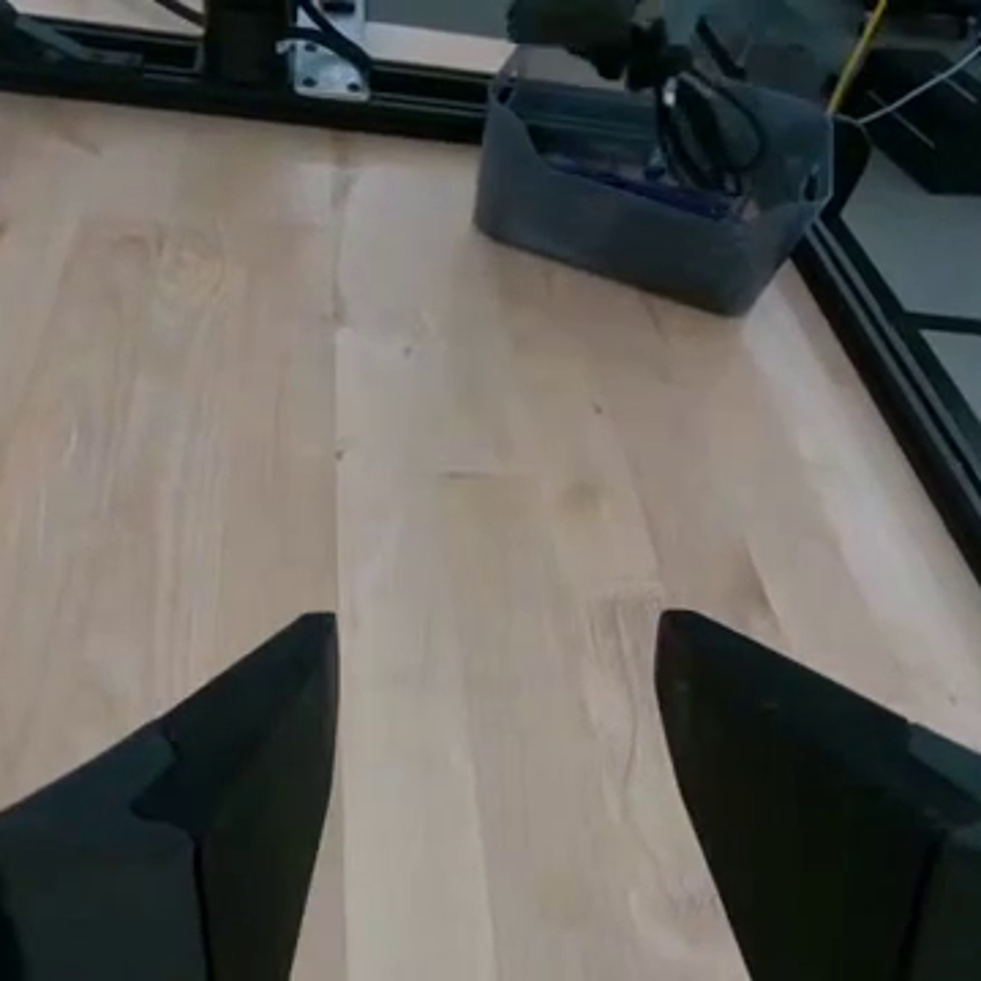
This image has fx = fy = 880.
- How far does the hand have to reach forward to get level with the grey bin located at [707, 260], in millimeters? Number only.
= 401
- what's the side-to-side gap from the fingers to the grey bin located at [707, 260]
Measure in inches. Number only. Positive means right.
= 6
